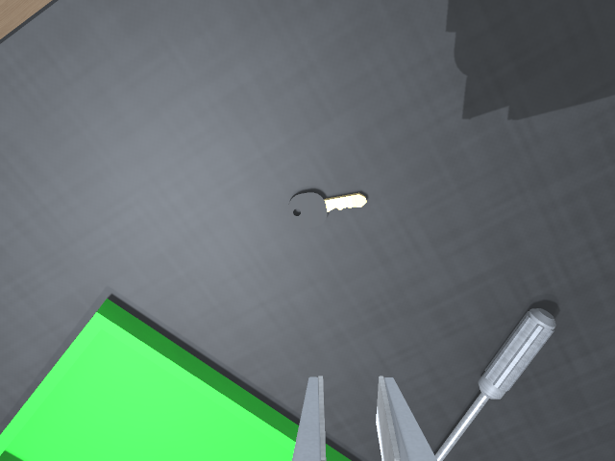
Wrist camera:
How much distance separates the camera from the screwdriver at x=505, y=367?

29.3 centimetres

Between the point at x=328, y=148 and the point at x=341, y=348, which is at greater depth?

The point at x=341, y=348

The key at x=319, y=206 is how far from the camera?

27.2 centimetres

